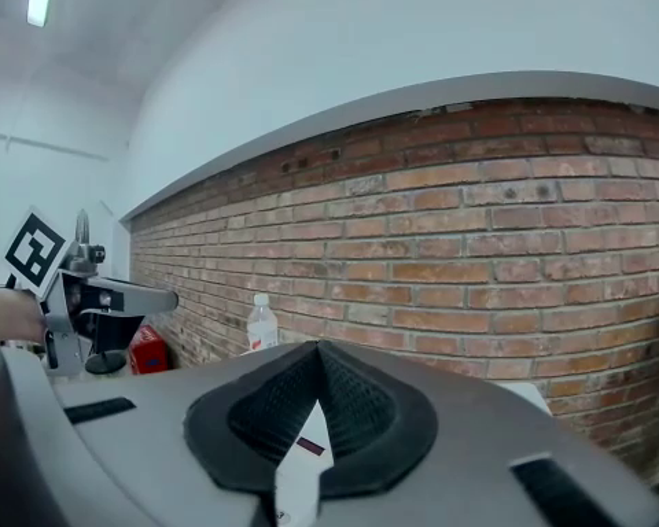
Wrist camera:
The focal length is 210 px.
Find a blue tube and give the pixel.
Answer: I don't see the blue tube anywhere in the frame.
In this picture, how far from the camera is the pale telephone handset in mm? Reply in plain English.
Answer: I don't see any pale telephone handset in this image.
